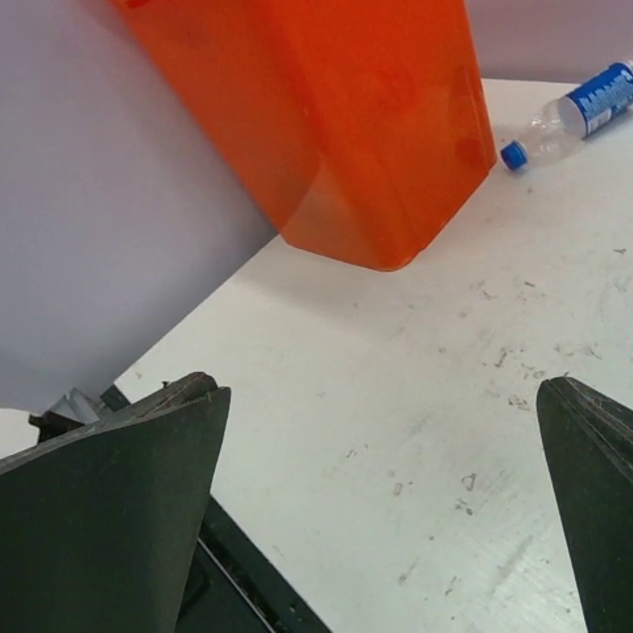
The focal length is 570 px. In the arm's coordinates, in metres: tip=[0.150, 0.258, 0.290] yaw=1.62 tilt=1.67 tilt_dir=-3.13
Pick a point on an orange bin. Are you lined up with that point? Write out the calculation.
Orange bin: at (327, 86)
Spot straight below the gripper: below the image
Error right in the image ≈ -0.078 m
Error up in the image ≈ 0.397 m
Image right, in the arm's axes = (cos(yaw), sin(yaw)) = (cos(1.62), sin(1.62)) = (-0.049, 0.999)
Image up, in the arm's axes = (-sin(yaw), cos(yaw)) = (-0.999, -0.049)
Move = error right × image right + error up × image up = -0.078 × (-0.049, 0.999) + 0.397 × (-0.999, -0.049) = (-0.393, -0.097) m
Goal = tip + move = (0.150, 0.258) + (-0.393, -0.097) = (-0.243, 0.161) m
Distance to move = √((-0.393)² + (-0.097)²) = 0.405 m
Lined up (within 0.02 m)? 0.405 ≥ 0.02, so no
